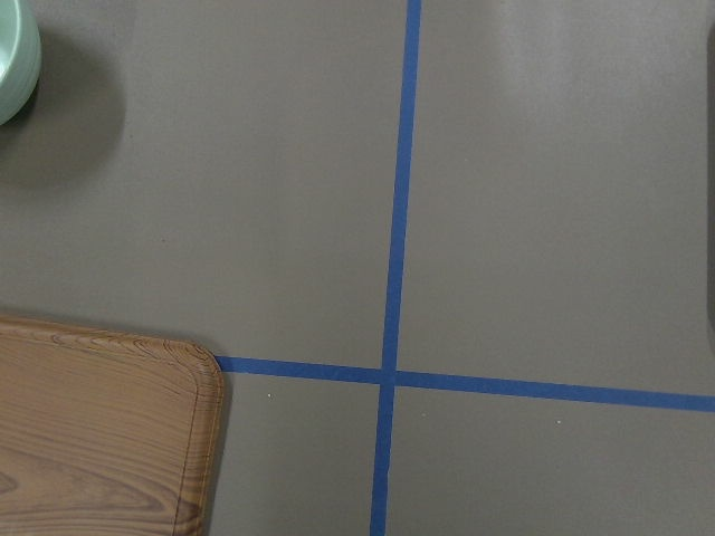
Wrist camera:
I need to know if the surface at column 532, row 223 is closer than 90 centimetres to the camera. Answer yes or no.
Yes
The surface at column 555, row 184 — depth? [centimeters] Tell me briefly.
35.5 centimetres from the camera.
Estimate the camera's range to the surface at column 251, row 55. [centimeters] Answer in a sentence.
It's roughly 37.7 centimetres from the lens.
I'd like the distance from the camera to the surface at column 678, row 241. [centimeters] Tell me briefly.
Approximately 34.6 centimetres.
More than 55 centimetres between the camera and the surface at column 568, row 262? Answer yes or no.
No
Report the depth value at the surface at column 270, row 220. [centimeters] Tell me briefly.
Looks like 36.2 centimetres.
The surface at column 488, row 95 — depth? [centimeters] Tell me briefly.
Somewhere near 36.5 centimetres.
